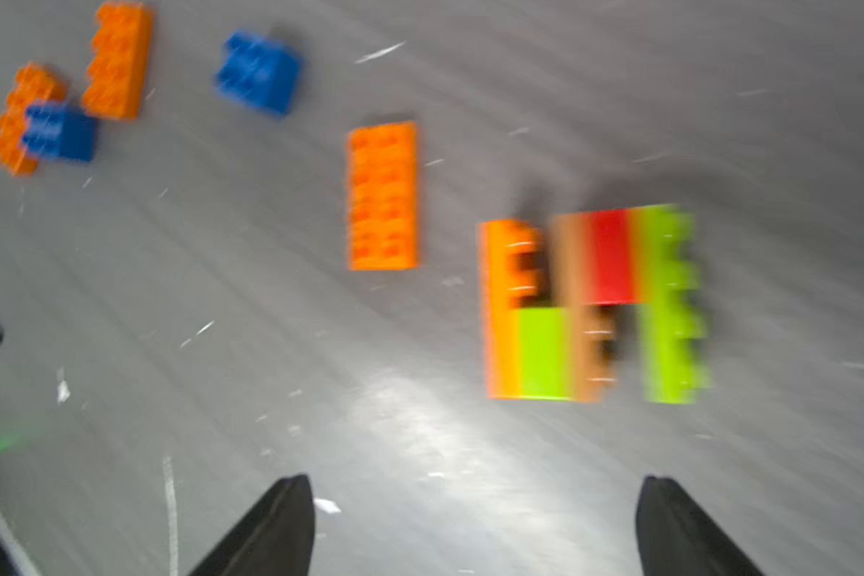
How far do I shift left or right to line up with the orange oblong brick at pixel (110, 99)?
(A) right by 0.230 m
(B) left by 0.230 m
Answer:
B
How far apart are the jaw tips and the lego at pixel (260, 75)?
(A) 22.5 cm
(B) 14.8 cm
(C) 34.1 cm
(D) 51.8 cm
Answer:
A
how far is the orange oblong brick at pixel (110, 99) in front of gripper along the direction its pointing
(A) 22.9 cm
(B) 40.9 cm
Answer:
A
